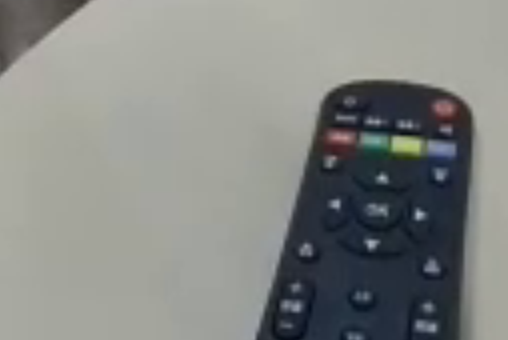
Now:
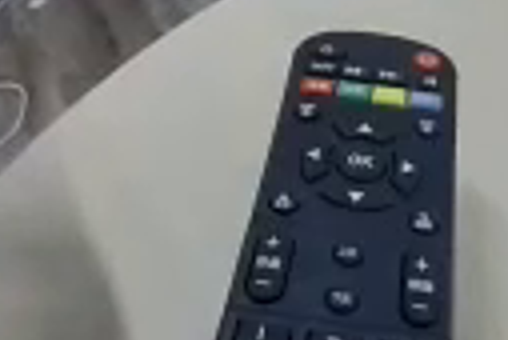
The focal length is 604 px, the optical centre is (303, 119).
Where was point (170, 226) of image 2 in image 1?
[137, 174]
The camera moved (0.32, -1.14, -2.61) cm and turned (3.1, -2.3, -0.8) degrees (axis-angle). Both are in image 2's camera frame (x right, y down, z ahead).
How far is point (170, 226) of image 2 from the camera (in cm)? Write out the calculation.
Match in image 1: (137, 174)
Lens distortion: small
Corrected for the turn = (137, 174) rotated by (-3.1, 2.3, 0.8) degrees = (161, 204)
Parallax in y = 204 - 226 = -22 px
Pixels from centre = 204 - 119 = 85 px
Depth = (focal length · move down - pixels from centre · move ahead) / parallax = (604 · (-1.14) - 85 · (-2.61)) / (-22) = (-688.56 - (-221.85)) / (-22) = -466.71 / (-22) = 21.2 cm
